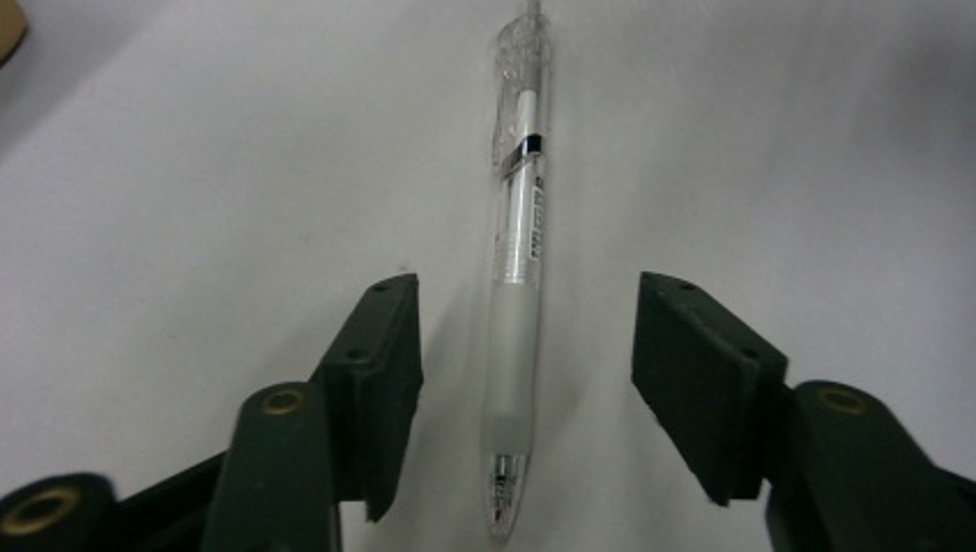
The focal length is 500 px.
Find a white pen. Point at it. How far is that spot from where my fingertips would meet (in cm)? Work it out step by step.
Where the fingertips would meet: pixel (530, 309), depth ≈ 11.4 cm
White pen: pixel (519, 63), depth ≈ 14.4 cm
Forward = object depth - fingertip depth = 14.4 - 11.4 = 3.0 cm
Right of the fingertips ≈ 0.0 cm
Down from the fingertips ≈ -6.9 cm
Straight-line distance = sqrt(forward^2 + right^2 + down^2) = sqrt(3.0^2 + 0.0^2 + (-6.9)^2) = 7.5 cm
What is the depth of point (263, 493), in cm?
4.9
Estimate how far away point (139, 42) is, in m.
0.148
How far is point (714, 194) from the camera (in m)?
0.144
